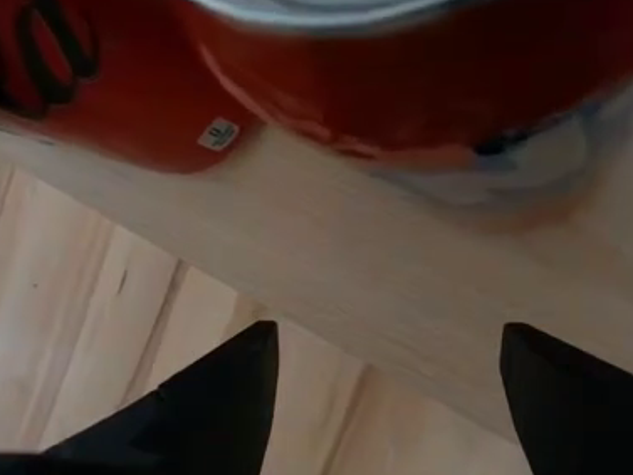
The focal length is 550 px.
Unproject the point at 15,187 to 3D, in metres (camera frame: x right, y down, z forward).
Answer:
(-0.229, -0.038, 0.427)

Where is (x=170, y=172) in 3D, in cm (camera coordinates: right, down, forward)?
(-4.7, -2.1, 18.1)

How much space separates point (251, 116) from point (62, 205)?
286 mm

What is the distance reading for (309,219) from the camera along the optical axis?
0.17 meters

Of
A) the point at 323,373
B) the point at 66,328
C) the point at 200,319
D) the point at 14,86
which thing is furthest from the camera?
the point at 66,328

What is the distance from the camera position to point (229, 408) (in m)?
0.07

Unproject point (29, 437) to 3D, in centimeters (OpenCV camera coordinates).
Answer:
(-21.2, 14.8, 40.7)

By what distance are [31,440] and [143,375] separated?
116mm

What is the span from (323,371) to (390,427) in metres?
0.05

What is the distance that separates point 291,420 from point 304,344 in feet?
0.15

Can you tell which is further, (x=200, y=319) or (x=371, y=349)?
(x=200, y=319)

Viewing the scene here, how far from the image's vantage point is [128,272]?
37.9 cm

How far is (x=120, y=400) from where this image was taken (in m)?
0.38

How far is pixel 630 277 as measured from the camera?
134 millimetres

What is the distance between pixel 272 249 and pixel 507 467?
0.624ft

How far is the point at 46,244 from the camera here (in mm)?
411

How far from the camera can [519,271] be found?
0.477 feet

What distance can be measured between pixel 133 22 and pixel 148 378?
293 millimetres

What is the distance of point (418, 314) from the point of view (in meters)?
0.16

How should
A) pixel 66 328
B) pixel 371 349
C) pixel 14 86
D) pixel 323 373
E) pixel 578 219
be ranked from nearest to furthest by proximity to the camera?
1. pixel 14 86
2. pixel 578 219
3. pixel 371 349
4. pixel 323 373
5. pixel 66 328

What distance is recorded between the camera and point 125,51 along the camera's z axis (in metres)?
0.12

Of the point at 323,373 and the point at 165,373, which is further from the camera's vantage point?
the point at 165,373

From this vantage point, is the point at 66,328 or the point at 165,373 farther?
the point at 66,328
